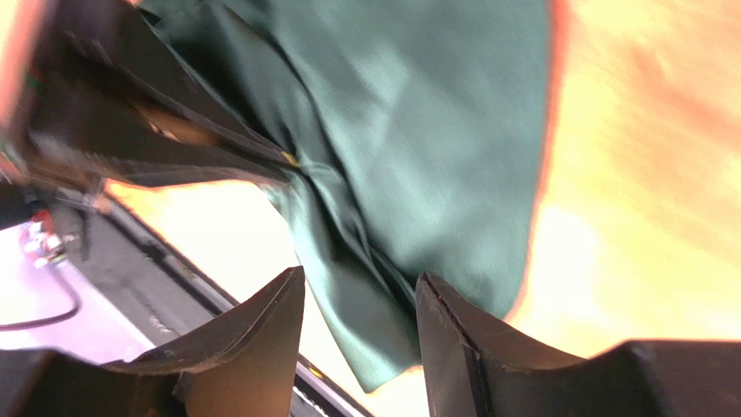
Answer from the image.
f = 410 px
how far forward along the gripper's axis is the cloth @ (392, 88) relative to the finger tips
Use cm. Depth-wise, along the approach, the cloth lies in front of the fingers by 9.0 centimetres.
Is the cloth rightward of where the gripper currently is? Yes.
